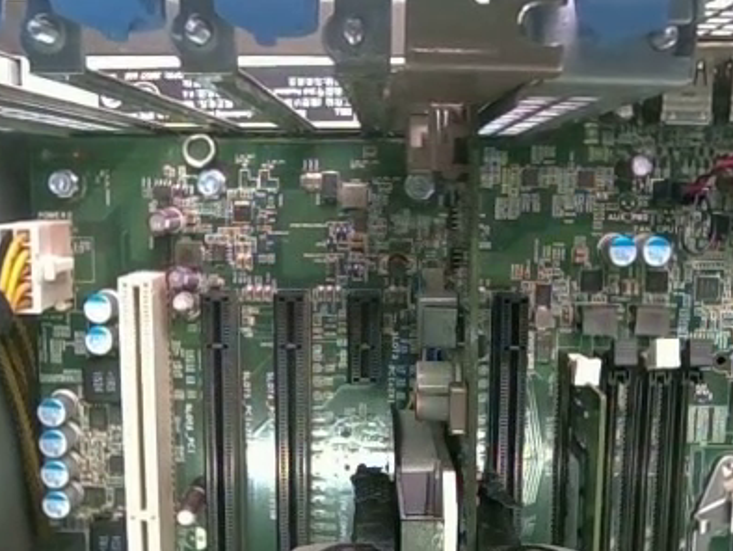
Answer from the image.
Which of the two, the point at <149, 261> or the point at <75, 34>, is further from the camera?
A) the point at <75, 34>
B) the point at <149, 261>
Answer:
B
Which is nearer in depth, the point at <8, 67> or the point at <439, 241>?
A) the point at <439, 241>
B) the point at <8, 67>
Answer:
B
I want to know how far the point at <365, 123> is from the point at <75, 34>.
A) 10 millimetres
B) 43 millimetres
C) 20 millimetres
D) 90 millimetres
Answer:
D
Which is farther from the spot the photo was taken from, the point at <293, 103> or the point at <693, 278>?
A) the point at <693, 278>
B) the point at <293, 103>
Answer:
A
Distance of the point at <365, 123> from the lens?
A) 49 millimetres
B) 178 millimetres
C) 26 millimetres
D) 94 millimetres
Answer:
B
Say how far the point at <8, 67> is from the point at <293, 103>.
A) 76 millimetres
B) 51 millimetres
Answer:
B
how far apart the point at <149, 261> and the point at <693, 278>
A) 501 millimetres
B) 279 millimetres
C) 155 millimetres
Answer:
C
